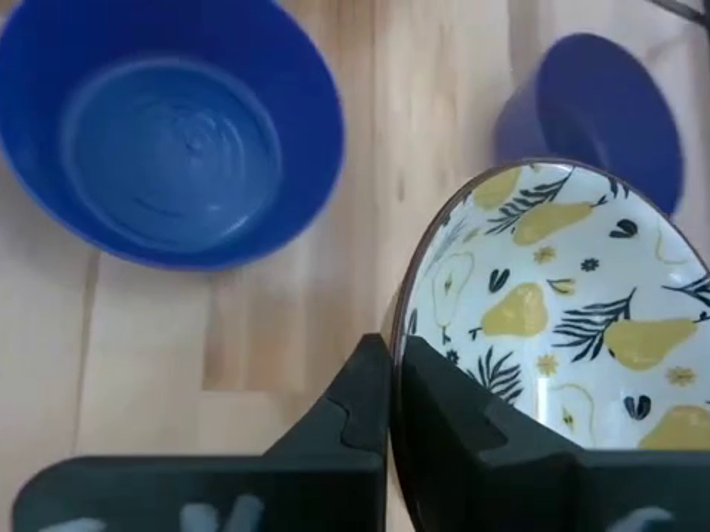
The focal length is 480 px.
Depth reading at the patterned bowl seen at [580, 325]?
Answer: 15.4 cm.
Which is nearest the camera out of the spot at [685, 77] and the spot at [209, 430]?
Answer: The spot at [209, 430].
the depth at the spot at [460, 59]?
Answer: 28.9 cm.
Guess how far the spot at [243, 30] is from the lens.
Answer: 19.8 cm.
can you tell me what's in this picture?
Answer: it's a view looking down at a light wooden surface with a blue bowl at the top left, a purple-blue cup at the top right, and a white bowl with yellow pears and dark leaves on it between the jaws of a black gripper.
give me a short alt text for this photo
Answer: a black gripper at the rim of a pear-patterned bowl, with a blue bowl and a purple-blue cup on a wooden surface.
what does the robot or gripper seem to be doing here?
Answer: it seems to be gripping a bowl by its rim, maybe to move it.
